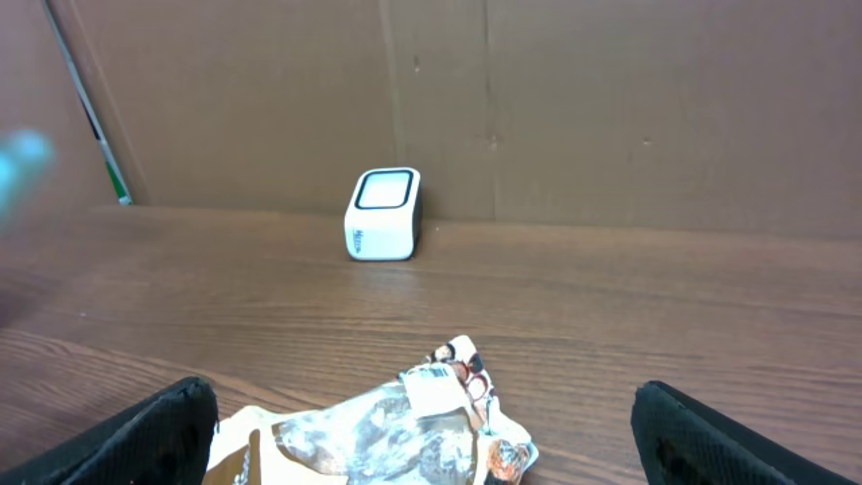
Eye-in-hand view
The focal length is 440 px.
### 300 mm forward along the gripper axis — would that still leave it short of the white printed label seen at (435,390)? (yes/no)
no

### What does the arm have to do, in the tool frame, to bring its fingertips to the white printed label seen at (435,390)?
right by 5 mm, down by 153 mm, forward by 166 mm

